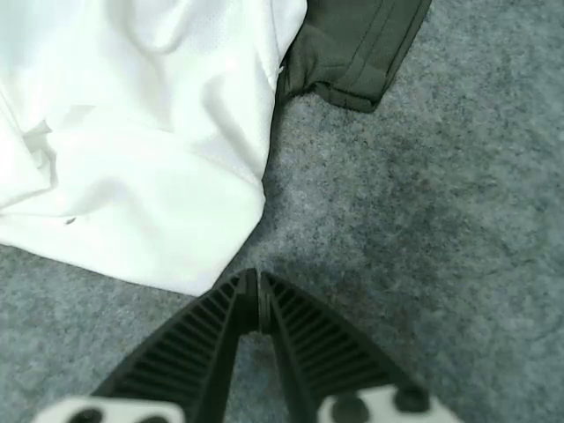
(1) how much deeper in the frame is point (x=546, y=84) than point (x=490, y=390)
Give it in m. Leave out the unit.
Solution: 0.040
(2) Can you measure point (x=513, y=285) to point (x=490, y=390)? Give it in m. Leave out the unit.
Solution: 0.043
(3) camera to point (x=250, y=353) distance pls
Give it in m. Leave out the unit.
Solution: 0.146
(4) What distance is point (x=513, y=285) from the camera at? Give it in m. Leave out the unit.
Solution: 0.163
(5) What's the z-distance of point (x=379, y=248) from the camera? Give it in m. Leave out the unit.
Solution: 0.162
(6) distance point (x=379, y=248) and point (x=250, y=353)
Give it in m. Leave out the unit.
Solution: 0.065
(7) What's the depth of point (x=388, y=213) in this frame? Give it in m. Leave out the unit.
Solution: 0.167
